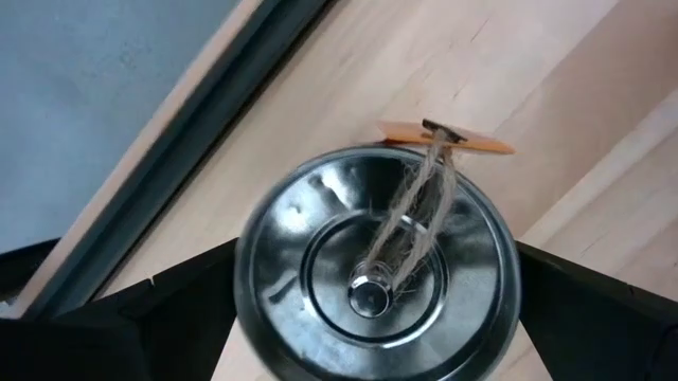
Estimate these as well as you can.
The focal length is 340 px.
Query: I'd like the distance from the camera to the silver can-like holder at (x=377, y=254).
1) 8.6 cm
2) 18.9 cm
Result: 1
